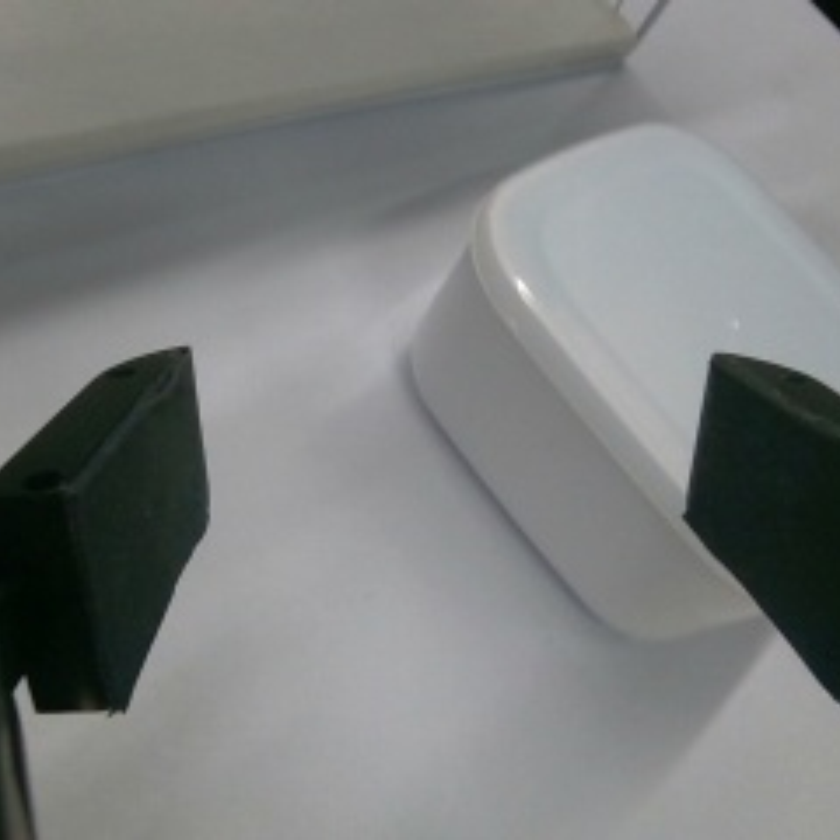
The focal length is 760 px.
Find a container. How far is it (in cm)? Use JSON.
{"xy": [638, 267], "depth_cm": 18.8}
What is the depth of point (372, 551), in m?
0.196
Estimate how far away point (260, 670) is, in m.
0.172
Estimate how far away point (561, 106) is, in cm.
32.8
